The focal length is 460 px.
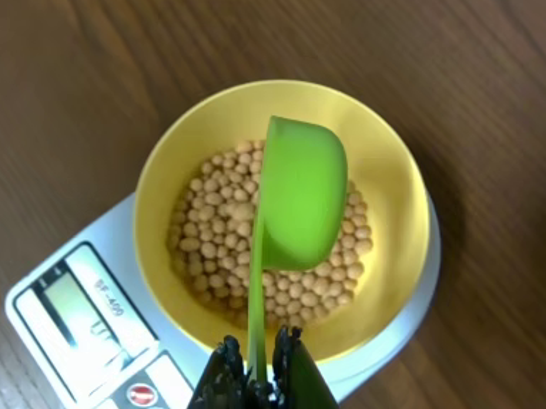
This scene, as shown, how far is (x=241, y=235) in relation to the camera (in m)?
0.215

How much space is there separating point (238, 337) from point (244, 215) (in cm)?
5.6

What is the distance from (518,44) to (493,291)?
0.515 feet

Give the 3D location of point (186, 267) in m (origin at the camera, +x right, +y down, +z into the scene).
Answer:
(-0.040, 0.028, 0.208)

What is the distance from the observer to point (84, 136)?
280 mm

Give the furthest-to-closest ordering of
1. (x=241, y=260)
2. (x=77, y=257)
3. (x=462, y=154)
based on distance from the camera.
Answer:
1. (x=462, y=154)
2. (x=77, y=257)
3. (x=241, y=260)

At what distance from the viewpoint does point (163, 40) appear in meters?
0.297

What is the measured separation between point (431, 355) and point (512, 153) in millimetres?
130

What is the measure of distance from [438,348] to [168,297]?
15.6cm

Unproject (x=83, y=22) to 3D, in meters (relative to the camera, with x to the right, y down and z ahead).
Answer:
(-0.125, -0.120, 0.299)

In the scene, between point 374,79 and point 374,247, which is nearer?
point 374,247

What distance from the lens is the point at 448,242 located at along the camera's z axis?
27.0 centimetres

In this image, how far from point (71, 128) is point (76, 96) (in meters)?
0.022

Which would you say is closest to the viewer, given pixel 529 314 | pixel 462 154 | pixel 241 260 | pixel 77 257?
pixel 241 260

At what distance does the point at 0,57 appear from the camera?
0.292 m

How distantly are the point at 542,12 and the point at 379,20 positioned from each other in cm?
10.4

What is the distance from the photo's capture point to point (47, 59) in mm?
292

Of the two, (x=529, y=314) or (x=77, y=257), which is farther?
(x=529, y=314)

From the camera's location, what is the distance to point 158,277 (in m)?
0.187

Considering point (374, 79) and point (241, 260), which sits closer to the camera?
point (241, 260)

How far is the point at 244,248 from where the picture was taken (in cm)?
21.4

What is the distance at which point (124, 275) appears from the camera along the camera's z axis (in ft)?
0.783

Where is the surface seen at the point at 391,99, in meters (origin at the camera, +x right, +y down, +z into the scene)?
(0.072, -0.065, 0.291)
